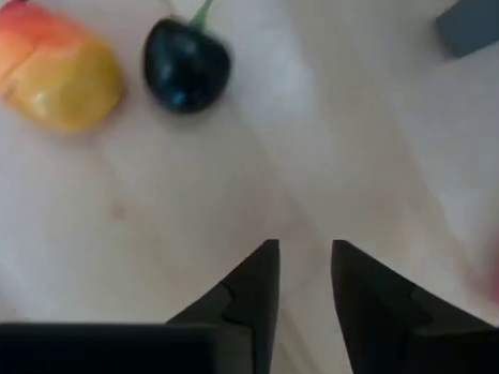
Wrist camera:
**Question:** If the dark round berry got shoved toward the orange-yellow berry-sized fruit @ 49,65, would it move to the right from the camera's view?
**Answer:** No

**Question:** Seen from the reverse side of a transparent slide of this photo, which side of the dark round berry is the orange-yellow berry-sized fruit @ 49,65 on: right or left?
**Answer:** Right

